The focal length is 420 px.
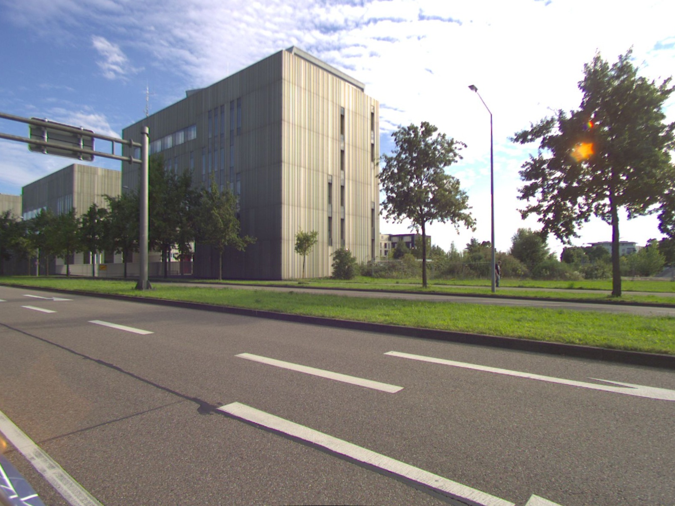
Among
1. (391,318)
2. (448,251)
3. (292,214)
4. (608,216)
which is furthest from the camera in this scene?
(448,251)

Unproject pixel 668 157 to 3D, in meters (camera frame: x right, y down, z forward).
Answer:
(12.15, -3.42, 15.69)

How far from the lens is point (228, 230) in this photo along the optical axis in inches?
1447

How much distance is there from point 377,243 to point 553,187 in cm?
3468

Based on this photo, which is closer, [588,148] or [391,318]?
[391,318]

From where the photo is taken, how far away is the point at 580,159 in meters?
17.7

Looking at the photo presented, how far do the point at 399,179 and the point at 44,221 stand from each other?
68.6 metres

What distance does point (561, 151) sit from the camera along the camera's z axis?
1943 cm

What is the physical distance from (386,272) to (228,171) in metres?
22.0

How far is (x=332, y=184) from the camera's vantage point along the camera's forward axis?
49549 mm

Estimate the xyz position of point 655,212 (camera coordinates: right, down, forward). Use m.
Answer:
(14.07, -1.75, 18.93)

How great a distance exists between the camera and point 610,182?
19.3 meters

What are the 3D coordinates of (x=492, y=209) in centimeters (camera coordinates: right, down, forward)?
(823, -227, 2261)

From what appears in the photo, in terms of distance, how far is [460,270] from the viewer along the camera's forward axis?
50.5 metres

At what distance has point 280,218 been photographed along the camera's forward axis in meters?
43.2

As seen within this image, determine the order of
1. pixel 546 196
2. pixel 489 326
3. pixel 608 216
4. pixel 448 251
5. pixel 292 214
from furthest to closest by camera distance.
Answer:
pixel 448 251 > pixel 292 214 > pixel 546 196 > pixel 608 216 > pixel 489 326

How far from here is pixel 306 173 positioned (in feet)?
151

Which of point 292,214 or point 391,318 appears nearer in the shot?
point 391,318

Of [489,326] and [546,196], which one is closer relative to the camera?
[489,326]

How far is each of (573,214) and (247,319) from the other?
1837 centimetres

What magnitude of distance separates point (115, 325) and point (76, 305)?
19.7 ft

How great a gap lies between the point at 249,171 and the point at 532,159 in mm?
31792

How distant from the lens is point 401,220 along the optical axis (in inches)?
1084
